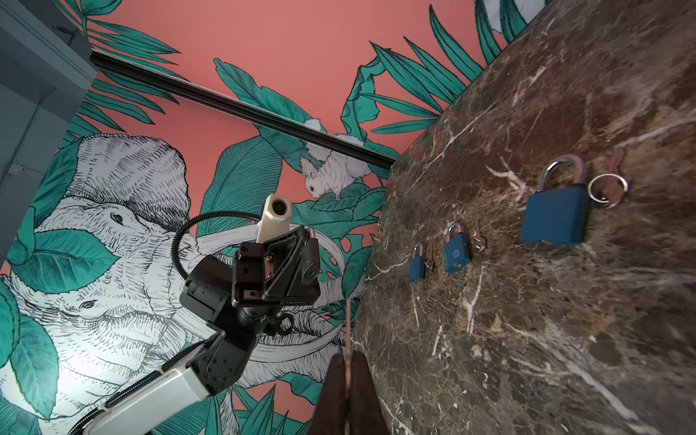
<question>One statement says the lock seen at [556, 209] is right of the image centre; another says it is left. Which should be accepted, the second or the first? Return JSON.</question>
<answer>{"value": "the first"}</answer>
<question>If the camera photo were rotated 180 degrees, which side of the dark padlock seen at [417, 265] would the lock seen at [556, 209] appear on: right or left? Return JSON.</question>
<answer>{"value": "left"}</answer>
